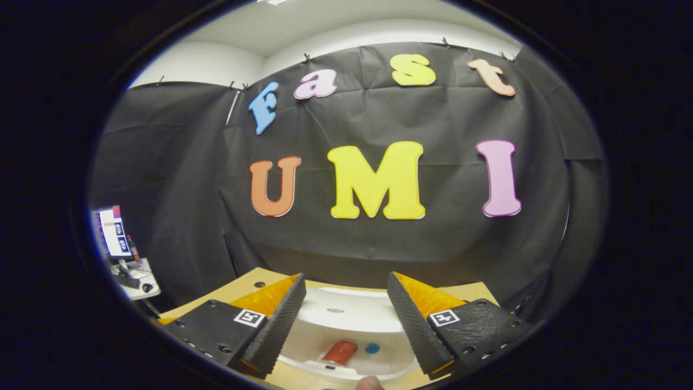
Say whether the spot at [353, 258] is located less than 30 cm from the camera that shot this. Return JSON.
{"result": false}
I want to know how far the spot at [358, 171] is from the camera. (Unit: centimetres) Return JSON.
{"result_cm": 59.7}
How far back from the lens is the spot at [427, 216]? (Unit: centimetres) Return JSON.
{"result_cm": 53.5}
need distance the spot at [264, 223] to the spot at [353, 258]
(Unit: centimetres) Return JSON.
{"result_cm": 46.1}
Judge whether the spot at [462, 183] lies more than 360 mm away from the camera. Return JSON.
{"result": true}
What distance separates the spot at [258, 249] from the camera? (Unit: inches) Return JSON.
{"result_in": 31.3}
